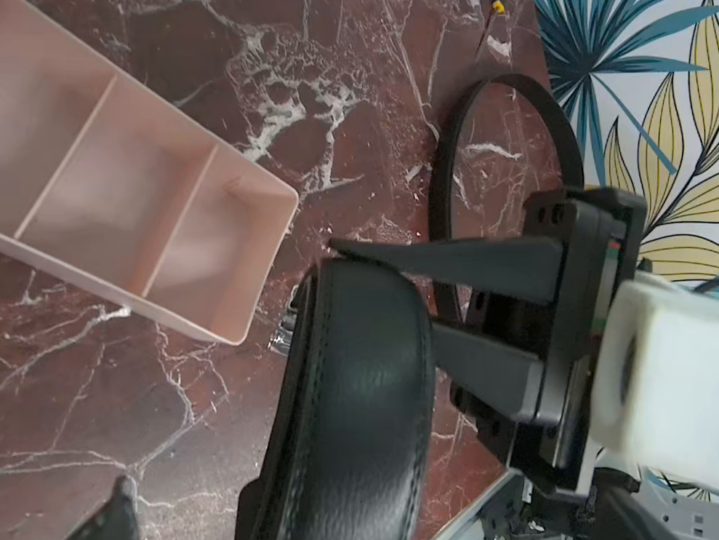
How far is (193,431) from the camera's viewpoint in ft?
1.271

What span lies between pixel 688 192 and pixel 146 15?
2.392ft

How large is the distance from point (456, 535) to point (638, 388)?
0.527 metres

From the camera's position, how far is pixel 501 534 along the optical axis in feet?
1.947

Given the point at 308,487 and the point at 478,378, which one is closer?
the point at 308,487

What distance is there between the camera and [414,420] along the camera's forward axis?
131 millimetres

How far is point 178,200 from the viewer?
1.232 ft

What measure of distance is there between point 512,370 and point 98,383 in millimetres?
300

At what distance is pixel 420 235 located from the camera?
560 millimetres

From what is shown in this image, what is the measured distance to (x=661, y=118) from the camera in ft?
2.307

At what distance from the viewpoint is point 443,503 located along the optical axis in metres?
0.551

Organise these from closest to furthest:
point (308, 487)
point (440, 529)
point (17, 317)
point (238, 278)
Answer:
point (308, 487), point (17, 317), point (238, 278), point (440, 529)

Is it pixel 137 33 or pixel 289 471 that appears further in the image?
pixel 137 33

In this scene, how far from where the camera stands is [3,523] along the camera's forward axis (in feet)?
1.024

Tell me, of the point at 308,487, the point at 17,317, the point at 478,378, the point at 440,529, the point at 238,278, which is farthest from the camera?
the point at 440,529

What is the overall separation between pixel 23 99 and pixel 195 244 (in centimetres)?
14.7

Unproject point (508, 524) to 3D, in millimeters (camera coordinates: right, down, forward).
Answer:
(179, 282, 601)

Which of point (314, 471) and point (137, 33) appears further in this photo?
point (137, 33)

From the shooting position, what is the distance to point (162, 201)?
0.381 meters

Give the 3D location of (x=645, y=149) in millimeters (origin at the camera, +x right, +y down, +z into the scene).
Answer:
(438, -174, 731)

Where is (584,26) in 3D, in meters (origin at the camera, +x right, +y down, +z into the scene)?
(0.361, -0.366, 0.754)

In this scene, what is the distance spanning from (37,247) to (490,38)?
60.9 centimetres

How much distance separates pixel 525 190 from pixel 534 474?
584 millimetres
